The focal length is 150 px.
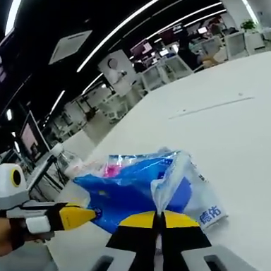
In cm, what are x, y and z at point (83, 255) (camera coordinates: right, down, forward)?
(-12.3, 24.8, 22.7)

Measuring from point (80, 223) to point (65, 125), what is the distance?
5788 mm

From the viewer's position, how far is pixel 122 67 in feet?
16.721

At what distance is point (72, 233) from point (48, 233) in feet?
0.725

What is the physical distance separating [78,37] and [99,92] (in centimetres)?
276.9

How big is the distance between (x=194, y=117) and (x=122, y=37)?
5.616m

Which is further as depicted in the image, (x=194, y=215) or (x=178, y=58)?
(x=178, y=58)

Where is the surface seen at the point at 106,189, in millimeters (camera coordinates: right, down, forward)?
(-33, 59, 157)

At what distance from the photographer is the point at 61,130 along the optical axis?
5.250 meters

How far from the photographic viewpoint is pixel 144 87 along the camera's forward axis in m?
3.056

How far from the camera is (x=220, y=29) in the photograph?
12.645 feet

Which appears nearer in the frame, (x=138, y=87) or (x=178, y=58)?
(x=178, y=58)

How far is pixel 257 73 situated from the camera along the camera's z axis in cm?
39.3

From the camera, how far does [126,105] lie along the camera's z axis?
11.799 ft

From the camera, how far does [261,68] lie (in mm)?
401

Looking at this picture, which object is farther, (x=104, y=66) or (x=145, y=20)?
(x=104, y=66)

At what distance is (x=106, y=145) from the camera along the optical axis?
721mm

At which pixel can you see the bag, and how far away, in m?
[132, 189], 0.133 m
